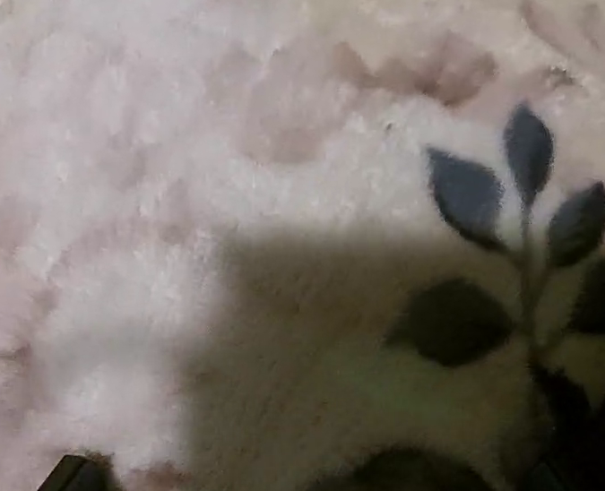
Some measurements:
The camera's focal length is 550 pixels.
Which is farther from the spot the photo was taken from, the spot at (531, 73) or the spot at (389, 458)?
The spot at (531, 73).

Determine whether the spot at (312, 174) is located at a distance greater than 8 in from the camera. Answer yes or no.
No.

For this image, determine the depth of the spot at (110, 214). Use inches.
Roughly 5 in.

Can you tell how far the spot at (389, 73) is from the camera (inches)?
Roughly 5 in.

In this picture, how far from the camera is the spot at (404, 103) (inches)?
Roughly 5 in.

